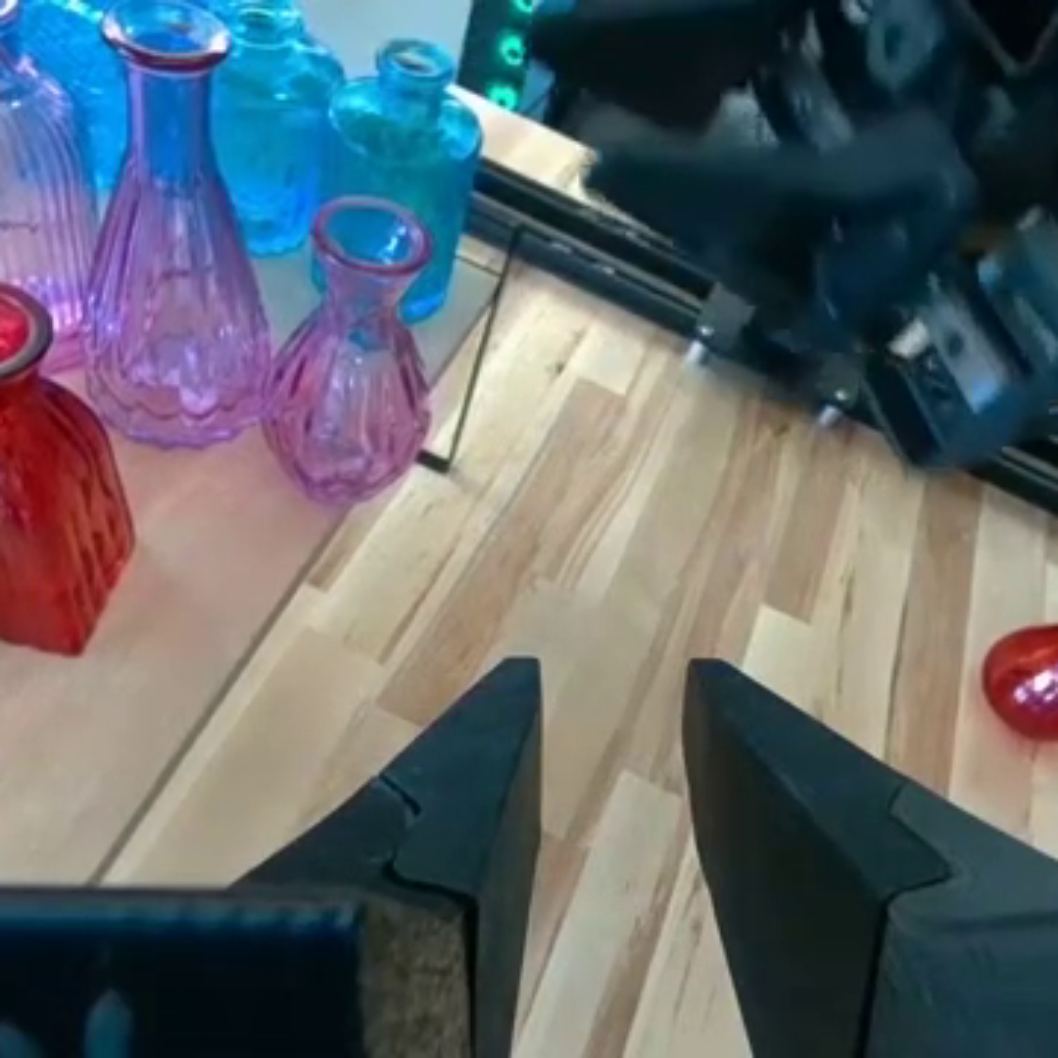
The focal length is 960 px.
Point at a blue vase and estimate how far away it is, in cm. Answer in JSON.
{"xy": [404, 130], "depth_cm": 36.6}
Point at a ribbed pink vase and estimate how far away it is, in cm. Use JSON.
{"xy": [345, 401], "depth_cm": 33.5}
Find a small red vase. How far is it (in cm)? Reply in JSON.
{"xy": [1050, 665], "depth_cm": 53.9}
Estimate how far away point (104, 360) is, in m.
0.33
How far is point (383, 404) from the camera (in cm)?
34.8
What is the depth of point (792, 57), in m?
0.25
